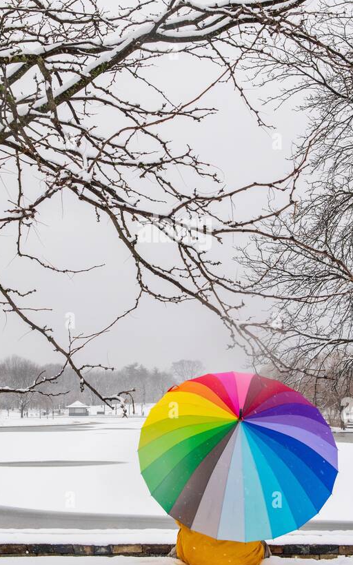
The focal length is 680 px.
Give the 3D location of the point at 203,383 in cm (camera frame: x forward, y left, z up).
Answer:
(385, -15, -57)

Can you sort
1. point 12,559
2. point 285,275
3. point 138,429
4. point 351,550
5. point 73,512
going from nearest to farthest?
point 12,559
point 351,550
point 285,275
point 73,512
point 138,429

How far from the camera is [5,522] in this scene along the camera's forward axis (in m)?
13.8

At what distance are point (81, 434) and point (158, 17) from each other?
3716 centimetres

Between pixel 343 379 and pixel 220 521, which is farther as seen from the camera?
pixel 343 379

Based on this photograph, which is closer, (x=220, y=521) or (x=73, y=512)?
(x=220, y=521)

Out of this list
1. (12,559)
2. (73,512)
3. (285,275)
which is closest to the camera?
(12,559)

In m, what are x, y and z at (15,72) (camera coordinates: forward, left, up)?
(3.66, 0.88, 1.15)

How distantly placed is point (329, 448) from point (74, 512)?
12.5 m

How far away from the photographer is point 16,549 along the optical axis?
454cm

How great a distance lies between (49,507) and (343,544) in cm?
1223

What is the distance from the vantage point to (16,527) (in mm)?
13408

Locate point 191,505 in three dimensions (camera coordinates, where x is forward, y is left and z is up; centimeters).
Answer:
(353, -8, -115)

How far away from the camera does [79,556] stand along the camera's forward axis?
165 inches

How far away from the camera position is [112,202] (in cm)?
303

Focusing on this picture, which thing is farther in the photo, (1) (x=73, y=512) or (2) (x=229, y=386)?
(1) (x=73, y=512)

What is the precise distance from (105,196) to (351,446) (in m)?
22.2

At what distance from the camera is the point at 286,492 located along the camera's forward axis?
3569 millimetres

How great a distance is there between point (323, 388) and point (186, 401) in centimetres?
779

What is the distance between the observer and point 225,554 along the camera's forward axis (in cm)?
367

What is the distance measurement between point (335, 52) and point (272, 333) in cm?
127

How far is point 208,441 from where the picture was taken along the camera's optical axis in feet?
11.9

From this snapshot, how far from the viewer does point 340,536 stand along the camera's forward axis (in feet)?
15.7
